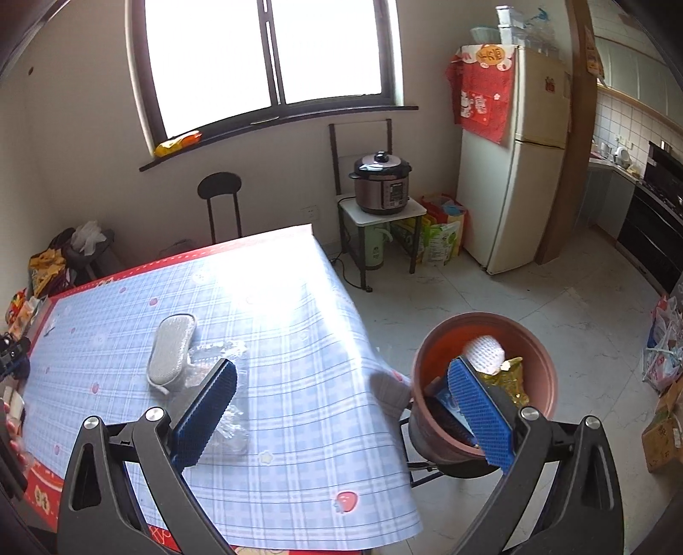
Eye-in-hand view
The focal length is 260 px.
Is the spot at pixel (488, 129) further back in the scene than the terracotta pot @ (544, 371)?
Yes.
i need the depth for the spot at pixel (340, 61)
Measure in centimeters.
Roughly 110.2 cm.
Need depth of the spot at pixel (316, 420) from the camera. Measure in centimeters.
Roughly 28.4 cm.
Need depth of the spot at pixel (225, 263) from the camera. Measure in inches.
Roughly 22.4 in.
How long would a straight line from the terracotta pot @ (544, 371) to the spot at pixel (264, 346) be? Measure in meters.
Roughly 0.473 m.
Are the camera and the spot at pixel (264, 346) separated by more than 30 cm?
Yes.
